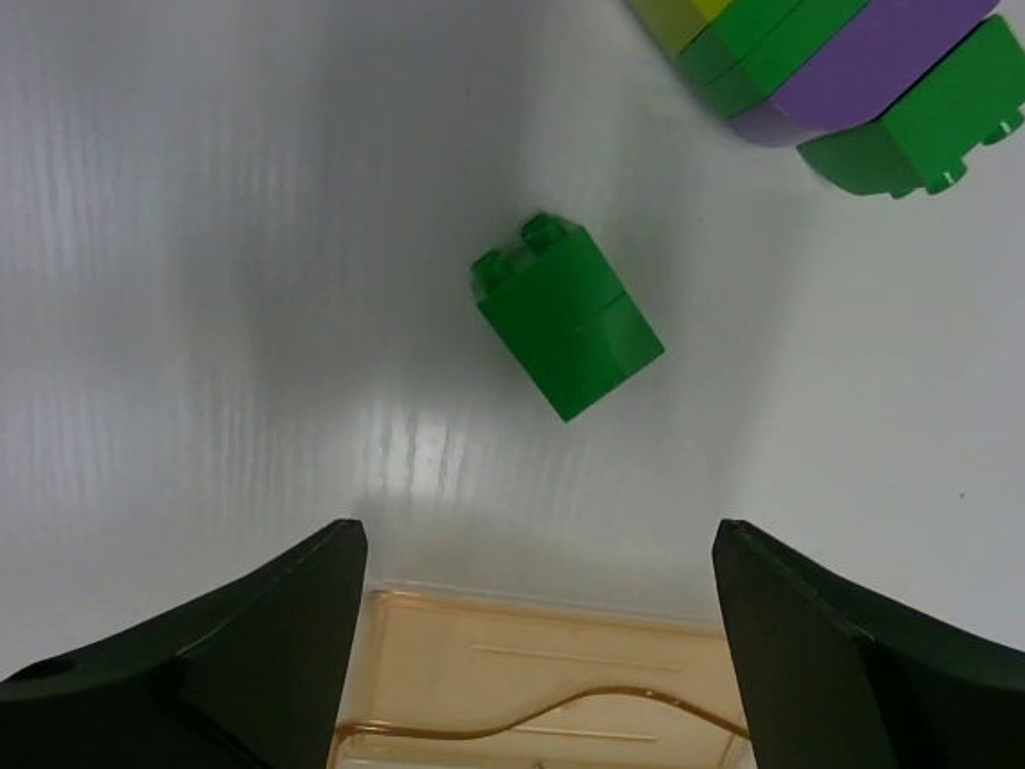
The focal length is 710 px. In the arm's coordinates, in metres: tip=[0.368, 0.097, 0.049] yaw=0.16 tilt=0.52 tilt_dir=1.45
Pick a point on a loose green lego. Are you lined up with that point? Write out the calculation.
Loose green lego: pixel (569, 334)
Where the gripper would land: (501, 432)
Gap right in the image ≈ 0.014 m
Gap up in the image ≈ 0.036 m
Image right, in the arm's axes = (cos(yaw), sin(yaw)) = (cos(0.16), sin(0.16)) = (0.987, 0.159)
Image up, in the arm's axes = (-sin(yaw), cos(yaw)) = (-0.159, 0.987)
Move = gap right × image right + gap up × image up = 0.014 × (0.987, 0.159) + 0.036 × (-0.159, 0.987) = (0.008, 0.038) m
Goal = tip + move = (0.368, 0.097) + (0.008, 0.038) = (0.376, 0.135) m
Distance to move = √(0.008² + 0.038²) = 0.039 m
Lined up (within 0.02 m)? 0.039 ≥ 0.02, so no
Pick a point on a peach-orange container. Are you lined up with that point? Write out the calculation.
Peach-orange container: pixel (536, 704)
Where the gripper would land: (501, 432)
Gap right in the image ≈ 0.010 m
Gap up in the image ≈ -0.103 m
Image right, in the arm's axes = (cos(yaw), sin(yaw)) = (cos(0.16), sin(0.16)) = (0.987, 0.159)
Image up, in the arm's axes = (-sin(yaw), cos(yaw)) = (-0.159, 0.987)
Move = gap right × image right + gap up × image up = 0.010 × (0.987, 0.159) + (-0.103) × (-0.159, 0.987) = (0.026, -0.100) m
Goal = tip + move = (0.368, 0.097) + (0.026, -0.100) = (0.394, -0.003) m
Distance to move = √(0.026² + (-0.100)²) = 0.103 m
Lined up (within 0.02 m)? 0.103 ≥ 0.02, so no
